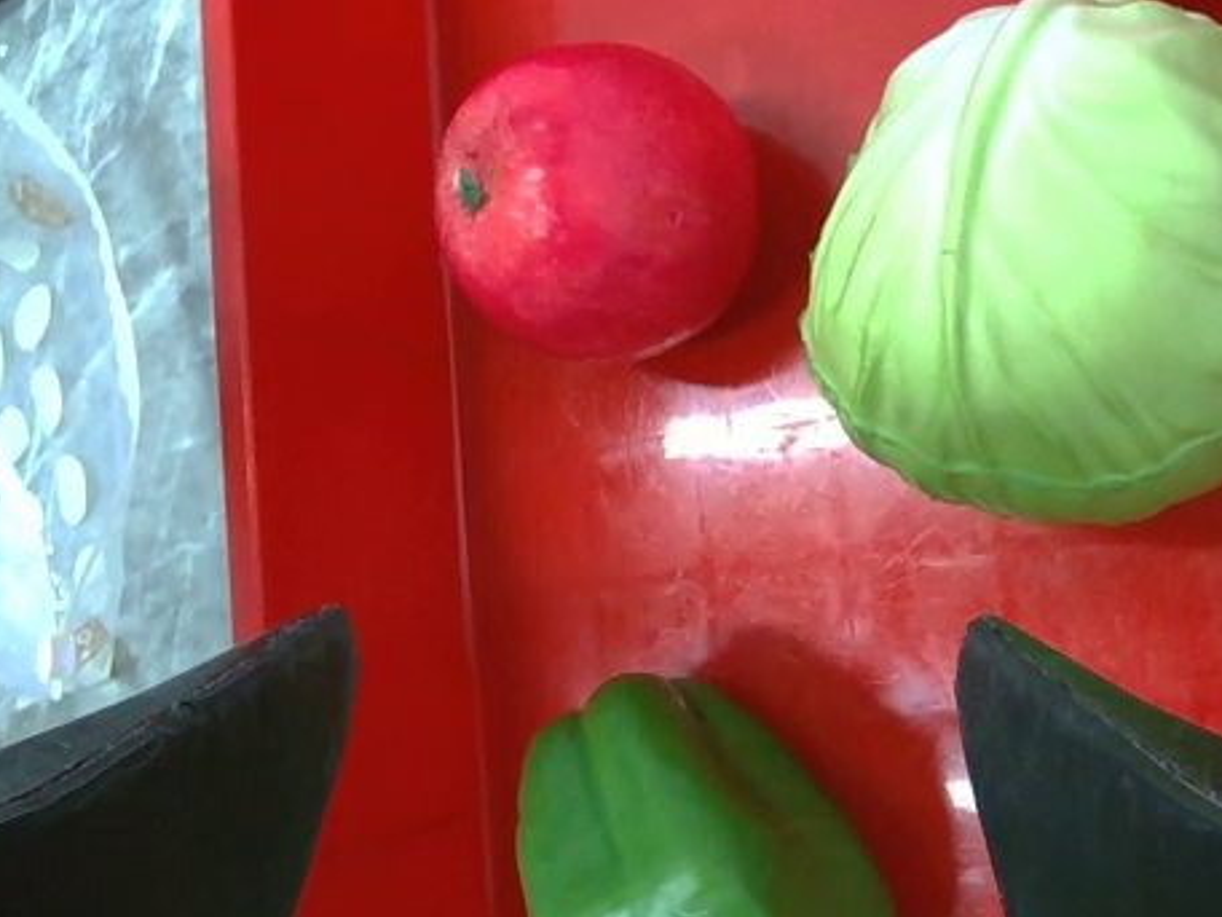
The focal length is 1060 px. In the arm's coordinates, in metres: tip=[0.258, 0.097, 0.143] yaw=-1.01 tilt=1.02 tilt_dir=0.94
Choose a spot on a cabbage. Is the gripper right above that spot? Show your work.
Cabbage: at (1089, 250)
Where the gripper would land: (939, 601)
Error right in the picture ~ 0.051 m
Error up in the picture ~ 0.060 m
Picture right, in the arm's axes = (cos(yaw), sin(yaw)) = (cos(-1.01), sin(-1.01)) = (0.532, -0.847)
Picture up, in the arm's axes = (-sin(yaw), cos(yaw)) = (0.847, 0.532)
Move = error right * picture right + error up * picture up = 0.051 * (0.532, -0.847) + 0.060 * (0.847, 0.532) = (0.078, -0.011) m
Goal = tip + move = (0.258, 0.097) + (0.078, -0.011) = (0.336, 0.086) m
Length of the move = sqrt(0.078**2 + (-0.011)**2) = 0.079 m
Lined up (within 0.02 m)? 0.079 >= 0.02, so no
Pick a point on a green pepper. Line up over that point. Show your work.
Green pepper: at (708, 902)
Where the gripper would land: (939, 601)
Error right in the picture ~ -0.027 m
Error up in the picture ~ -0.058 m
Picture right, in the arm's axes = (cos(yaw), sin(yaw)) = (cos(-1.01), sin(-1.01)) = (0.532, -0.847)
Picture up, in the arm's axes = (-sin(yaw), cos(yaw)) = (0.847, 0.532)
Move = error right * picture right + error up * picture up = -0.027 * (0.532, -0.847) + (-0.058) * (0.847, 0.532) = (-0.063, -0.008) m
Goal = tip + move = (0.258, 0.097) + (-0.063, -0.008) = (0.195, 0.089) m
Length of the move = sqrt((-0.063)**2 + (-0.008)**2) = 0.064 m
Lined up before the move (within 0.02 m)? 0.064 >= 0.02, so no
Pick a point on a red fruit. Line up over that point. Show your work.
Red fruit: at (596, 210)
Where the gripper would land: (939, 601)
Error right in the picture ~ -0.054 m
Error up in the picture ~ 0.087 m
Picture right, in the arm's axes = (cos(yaw), sin(yaw)) = (cos(-1.01), sin(-1.01)) = (0.532, -0.847)
Picture up, in the arm's axes = (-sin(yaw), cos(yaw)) = (0.847, 0.532)
Move = error right * picture right + error up * picture up = -0.054 * (0.532, -0.847) + 0.087 * (0.847, 0.532) = (0.045, 0.092) m
Goal = tip + move = (0.258, 0.097) + (0.045, 0.092) = (0.303, 0.189) m
Length of the move = sqrt(0.045**2 + 0.092**2) = 0.102 m
Lined up before the move (within 0.02 m)? 0.102 >= 0.02, so no
